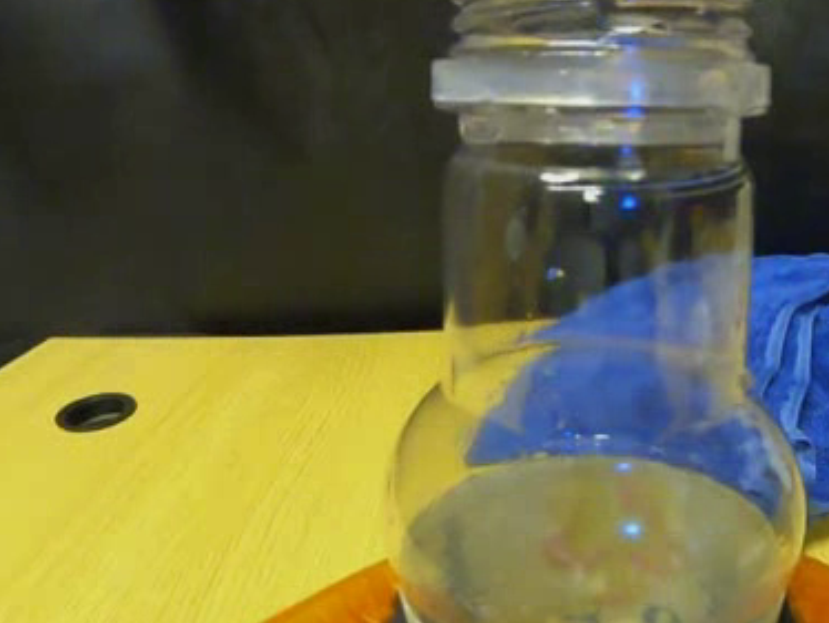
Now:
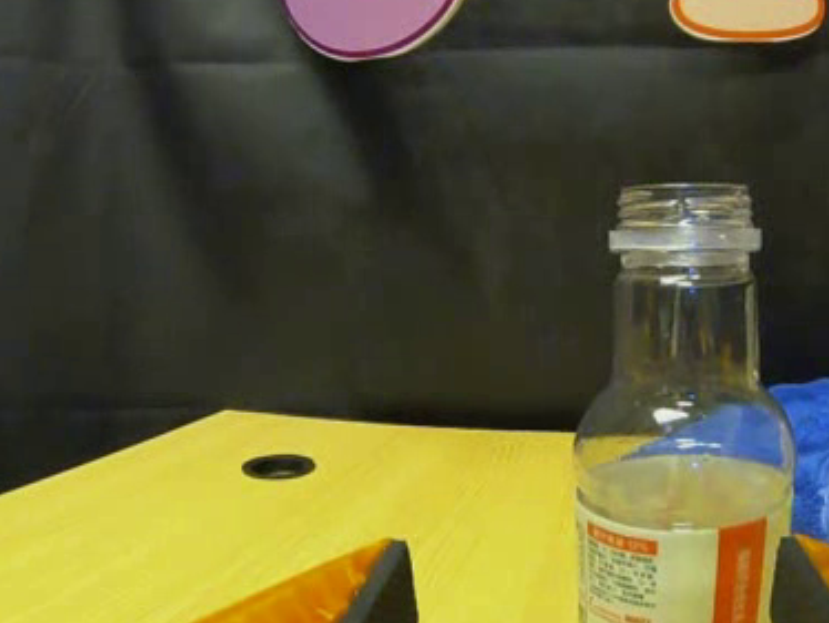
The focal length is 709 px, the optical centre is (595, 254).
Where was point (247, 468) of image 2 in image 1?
[62, 418]
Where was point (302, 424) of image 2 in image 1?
[127, 349]
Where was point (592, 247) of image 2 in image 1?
[426, 106]
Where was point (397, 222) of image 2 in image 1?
[206, 98]
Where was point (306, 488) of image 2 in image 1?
[128, 437]
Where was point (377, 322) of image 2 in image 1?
[194, 220]
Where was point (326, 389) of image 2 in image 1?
[150, 303]
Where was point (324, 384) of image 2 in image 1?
[147, 298]
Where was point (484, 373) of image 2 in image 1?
[320, 271]
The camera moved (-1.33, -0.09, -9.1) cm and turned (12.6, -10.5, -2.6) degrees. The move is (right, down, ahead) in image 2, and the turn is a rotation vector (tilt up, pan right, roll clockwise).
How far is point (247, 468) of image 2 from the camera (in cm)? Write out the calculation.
In image 1: (62, 418)
Lens distortion: too large to triangulate
Depth ≈ 43.2 cm
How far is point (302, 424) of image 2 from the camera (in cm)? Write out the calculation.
In image 1: (127, 349)
Lens distortion: too large to triangulate
Depth ≈ 55.4 cm
